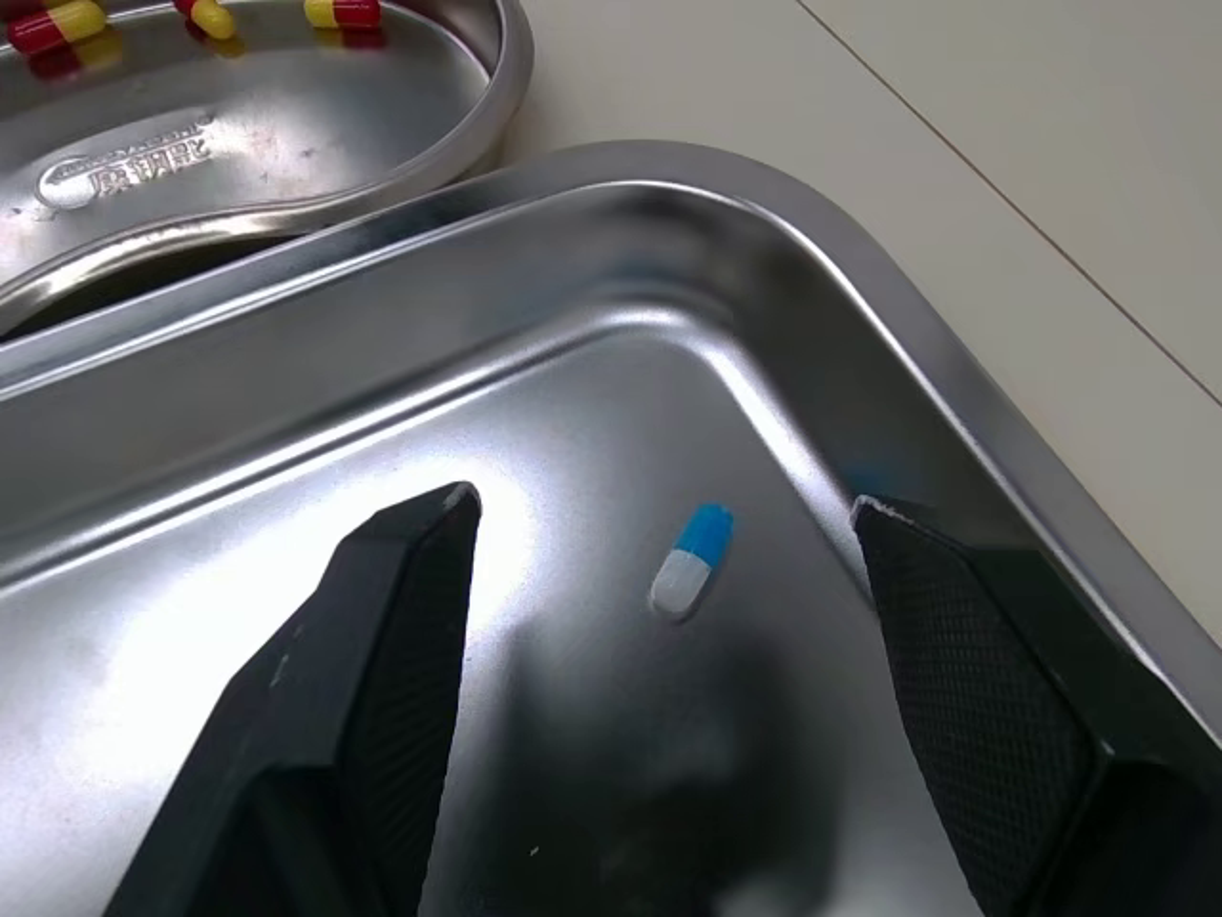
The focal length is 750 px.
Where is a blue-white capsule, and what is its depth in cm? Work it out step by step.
Position in the image: (697, 553)
Endpoints: (663, 614), (722, 507)
Apparent size = sqrt((722 - 663)^2 + (614 - 507)^2) = 122 px
True size: about 2.2 cm
Depth = focal length * true size / apparent size = 750 * 2.2 / 122 = 13.5 cm
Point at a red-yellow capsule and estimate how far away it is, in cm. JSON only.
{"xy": [222, 29], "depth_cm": 19.8}
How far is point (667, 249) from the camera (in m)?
0.143
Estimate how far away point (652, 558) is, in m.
0.132
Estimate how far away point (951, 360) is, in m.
0.122
